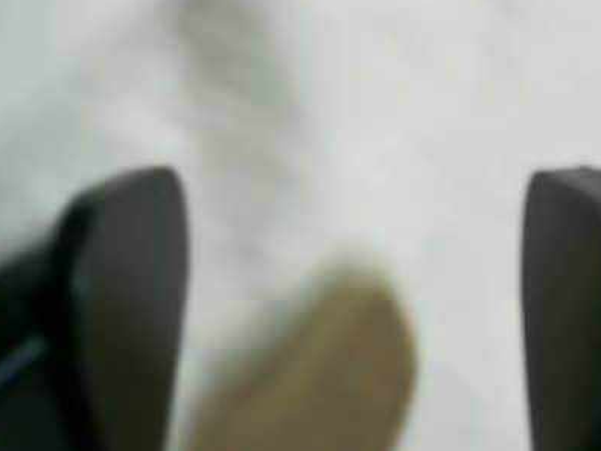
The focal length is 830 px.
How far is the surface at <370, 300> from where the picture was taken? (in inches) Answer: 5.5 inches
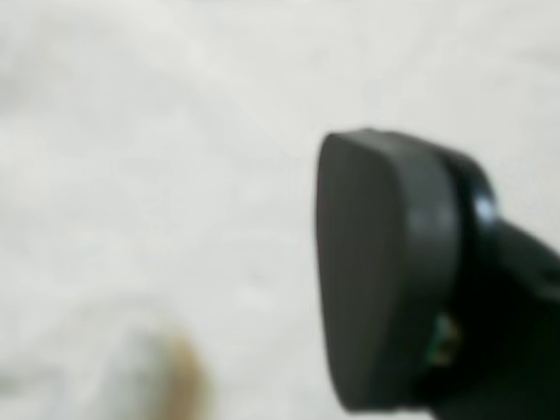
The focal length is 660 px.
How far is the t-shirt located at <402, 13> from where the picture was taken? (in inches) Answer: 8.1 inches
